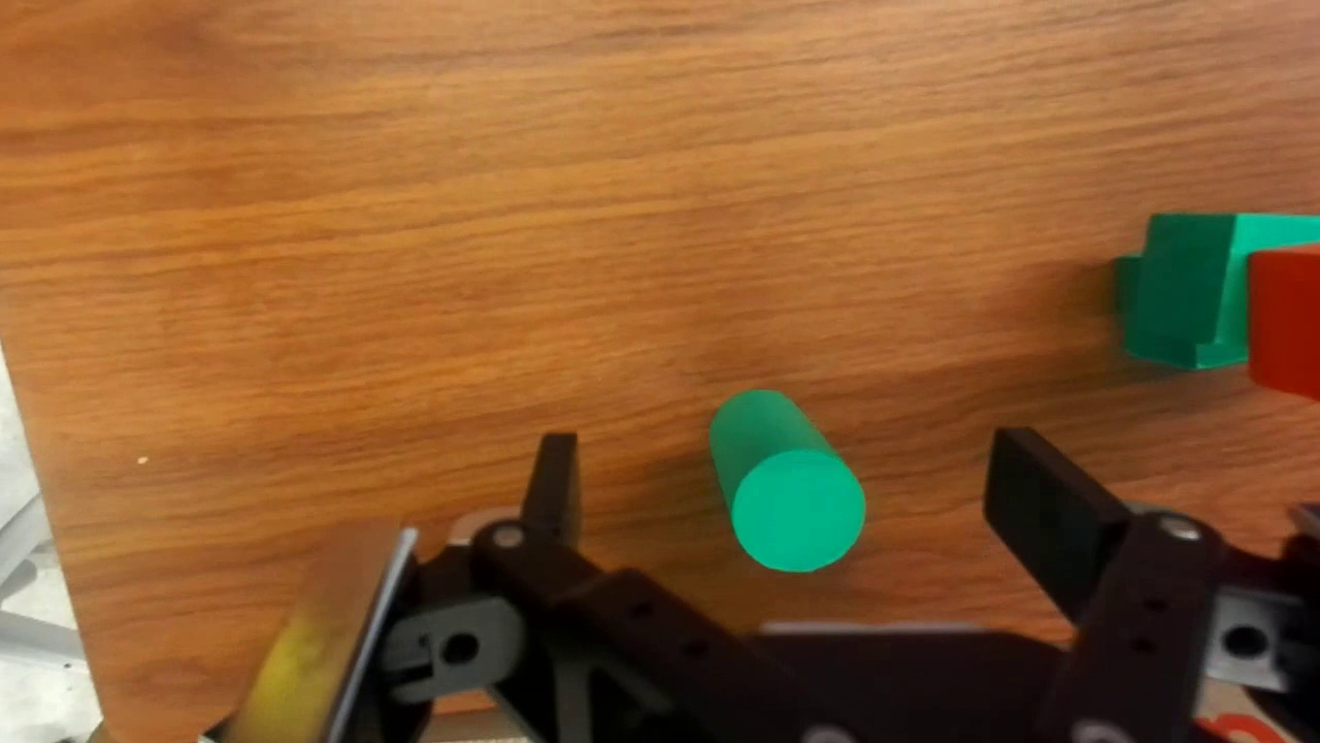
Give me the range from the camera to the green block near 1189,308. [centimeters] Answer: 17.1
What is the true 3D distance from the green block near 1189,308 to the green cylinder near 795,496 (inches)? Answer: 3.9
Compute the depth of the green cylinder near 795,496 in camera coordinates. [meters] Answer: 0.174
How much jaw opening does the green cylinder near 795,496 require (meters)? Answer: 0.029
